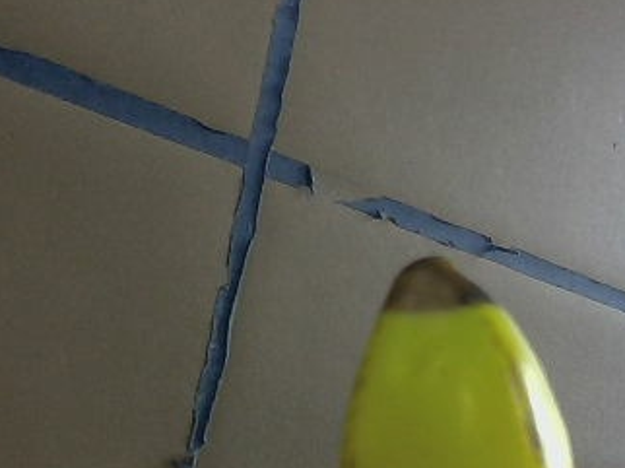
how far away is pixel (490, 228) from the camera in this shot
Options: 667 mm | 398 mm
398 mm
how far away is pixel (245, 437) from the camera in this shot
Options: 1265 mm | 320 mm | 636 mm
320 mm
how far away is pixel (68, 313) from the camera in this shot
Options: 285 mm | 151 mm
285 mm
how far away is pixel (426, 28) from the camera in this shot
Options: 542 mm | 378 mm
378 mm
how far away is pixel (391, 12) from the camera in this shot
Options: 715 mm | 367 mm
367 mm
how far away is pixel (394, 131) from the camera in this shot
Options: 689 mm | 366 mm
366 mm
